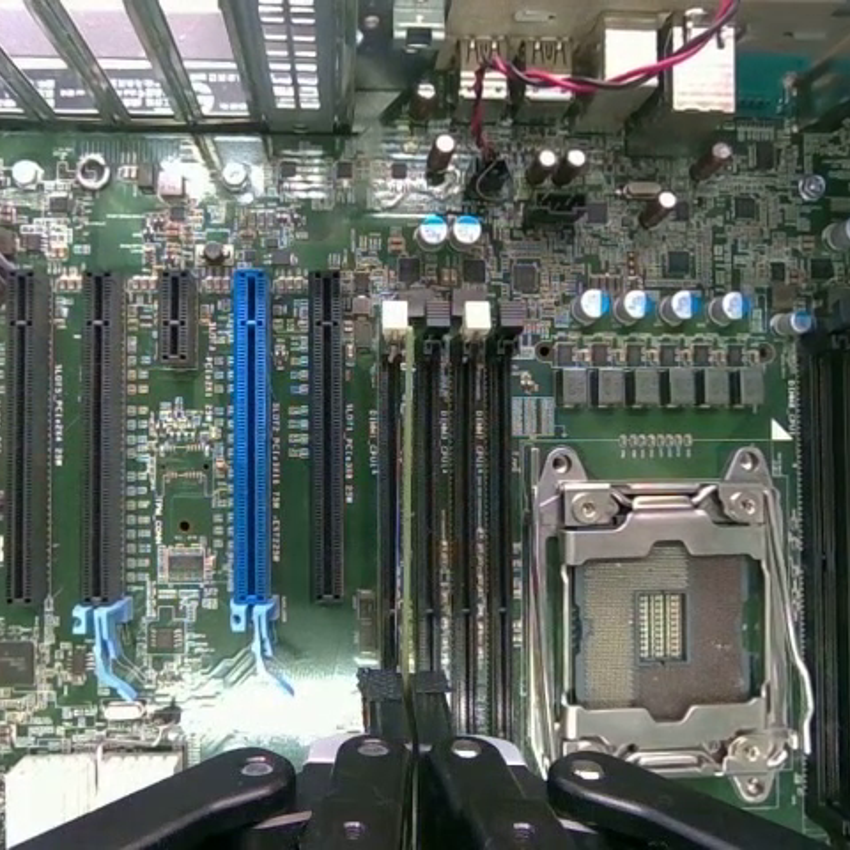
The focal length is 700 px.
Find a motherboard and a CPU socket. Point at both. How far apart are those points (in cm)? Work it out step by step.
Motherboard: pixel (252, 432), depth ≈ 19.3 cm
CPU socket: pixel (661, 629), depth ≈ 19.9 cm
Offset across the image ≈ 12.9 cm
Depth offset = 19.9 - 19.3 = 0.6 cm
Total distance = √(offset across the image² + depth offset²) = √(12.9² + 0.6²) = 12.9 cm
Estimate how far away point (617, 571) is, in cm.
19.8
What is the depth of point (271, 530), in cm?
19.6
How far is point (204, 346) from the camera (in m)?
0.197
